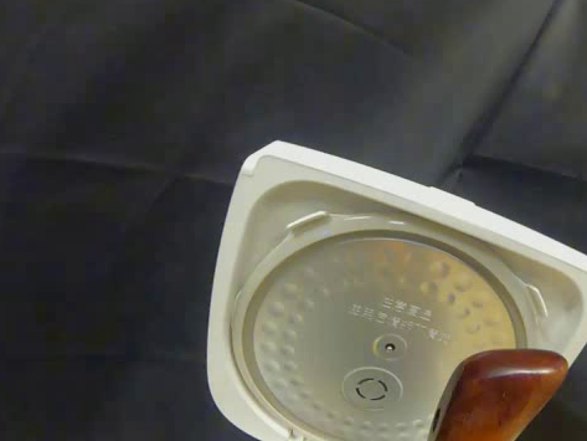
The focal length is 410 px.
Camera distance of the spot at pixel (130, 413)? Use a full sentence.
In camera coordinates, the spot at pixel (130, 413) has a depth of 814 mm.
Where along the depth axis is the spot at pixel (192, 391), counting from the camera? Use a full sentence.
The photo places the spot at pixel (192, 391) at a depth of 856 mm.
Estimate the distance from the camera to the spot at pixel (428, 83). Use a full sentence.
The estimated depth of the spot at pixel (428, 83) from the camera is 807 mm.
